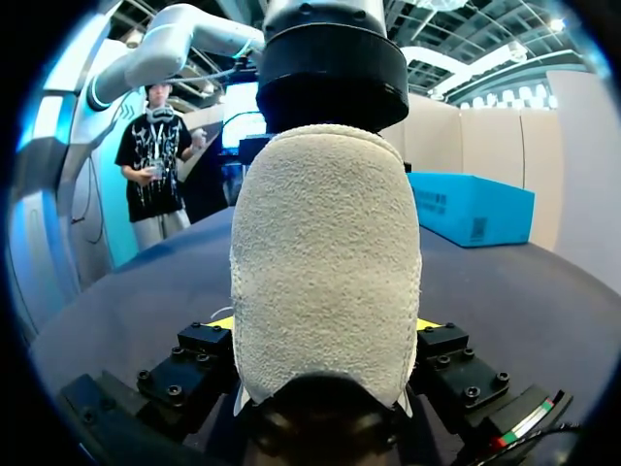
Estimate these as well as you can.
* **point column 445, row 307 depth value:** 17 cm
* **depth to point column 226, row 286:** 21 cm
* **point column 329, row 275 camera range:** 6 cm
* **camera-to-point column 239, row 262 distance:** 6 cm
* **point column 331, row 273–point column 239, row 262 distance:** 3 cm
